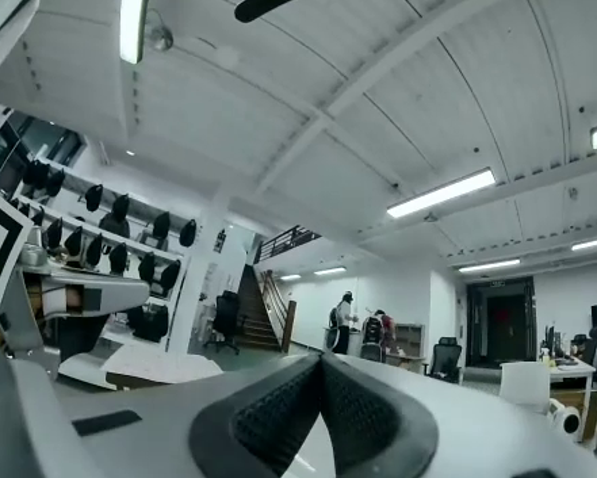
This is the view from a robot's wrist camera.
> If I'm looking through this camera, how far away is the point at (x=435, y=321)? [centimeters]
313.7 cm
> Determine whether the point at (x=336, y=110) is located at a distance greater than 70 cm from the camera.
yep
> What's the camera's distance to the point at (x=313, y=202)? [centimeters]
315.7 cm
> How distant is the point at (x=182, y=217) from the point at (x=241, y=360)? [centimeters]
266.3 cm
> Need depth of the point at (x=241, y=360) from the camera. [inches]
125.7 in
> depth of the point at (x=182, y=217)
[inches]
74.0 in
